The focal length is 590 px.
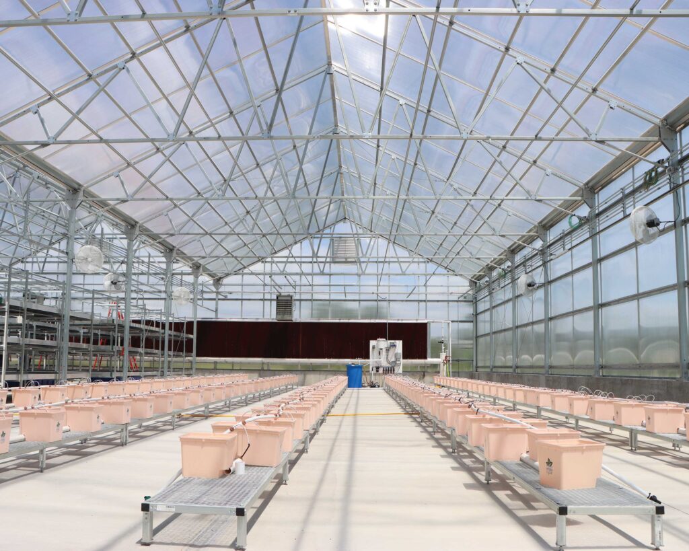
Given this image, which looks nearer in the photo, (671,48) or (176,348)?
(671,48)

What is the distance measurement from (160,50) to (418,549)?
525 inches

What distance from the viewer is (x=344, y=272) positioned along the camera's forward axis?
37.0m

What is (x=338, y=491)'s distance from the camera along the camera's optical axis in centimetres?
664

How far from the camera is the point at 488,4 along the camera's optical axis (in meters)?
12.9

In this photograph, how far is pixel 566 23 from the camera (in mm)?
12188

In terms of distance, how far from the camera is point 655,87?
12922 mm

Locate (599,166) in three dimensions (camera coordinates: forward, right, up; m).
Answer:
(17.20, 7.44, 3.18)

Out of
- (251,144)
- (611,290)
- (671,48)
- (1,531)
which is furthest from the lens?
(251,144)

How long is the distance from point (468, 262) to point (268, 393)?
1539cm

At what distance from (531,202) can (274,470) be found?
18.1 meters

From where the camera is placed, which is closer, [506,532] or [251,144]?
[506,532]

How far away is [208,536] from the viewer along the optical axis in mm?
4906

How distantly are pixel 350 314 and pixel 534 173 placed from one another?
66.7 feet

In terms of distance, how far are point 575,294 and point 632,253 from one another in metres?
4.57

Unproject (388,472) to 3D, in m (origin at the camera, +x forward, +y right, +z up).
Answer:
(7.79, 0.58, -2.61)

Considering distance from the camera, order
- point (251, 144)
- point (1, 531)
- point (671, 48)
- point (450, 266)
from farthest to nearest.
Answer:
point (450, 266)
point (251, 144)
point (671, 48)
point (1, 531)

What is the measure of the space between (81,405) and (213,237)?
2093 cm

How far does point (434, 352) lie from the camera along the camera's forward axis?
121 ft

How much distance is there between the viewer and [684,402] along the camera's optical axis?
12.7 m

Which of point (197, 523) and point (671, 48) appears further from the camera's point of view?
point (671, 48)

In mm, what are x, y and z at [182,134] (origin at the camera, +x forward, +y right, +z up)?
(18562, -5099, 4432)

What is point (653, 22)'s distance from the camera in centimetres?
1119
